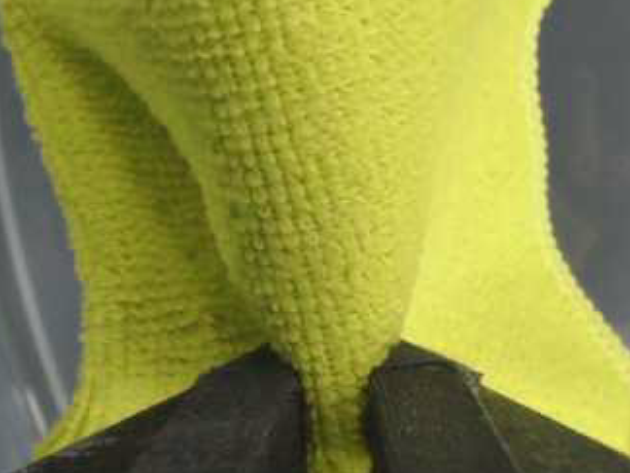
As for point (578, 26) and the towel at pixel (325, 137), the farther away is point (578, 26).
The estimated depth of point (557, 146) from the camera is 282 mm.
As for point (123, 180) and point (273, 146), the farther away is point (123, 180).
The distance between the lens and point (104, 102) is 162 mm.
The distance between the camera and point (34, 287) comes out to 298 mm.
The distance from the towel at pixel (325, 137) to point (609, 176) is 159 mm.
From the viewpoint of this photo, point (609, 176) is 282 mm away.
Taking depth into account, point (578, 26) and point (557, 146) are 27 mm apart.
